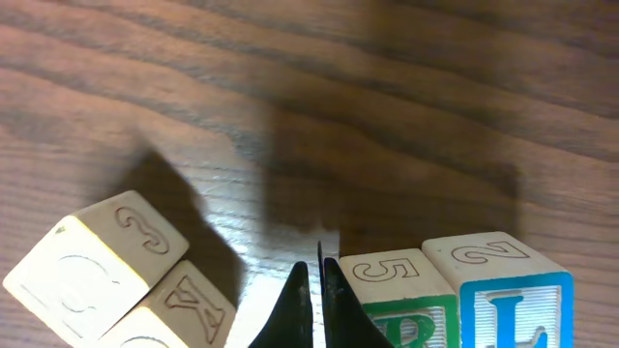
Measured from the camera, the dark wooden table located at (387, 106) is 10.5 cm away.
Of the surface at (315, 239) and the surface at (392, 329), the one farther from the camera is the surface at (315, 239).
The surface at (89, 173) has a depth from the camera of 11.1 cm.
From where the picture was taken, the surface at (610, 88) is about 10.3 cm away.
The camera's distance to the surface at (220, 308) comes out to 11.0 cm.
The z-distance from the camera to the surface at (360, 131) is 10.7 cm.
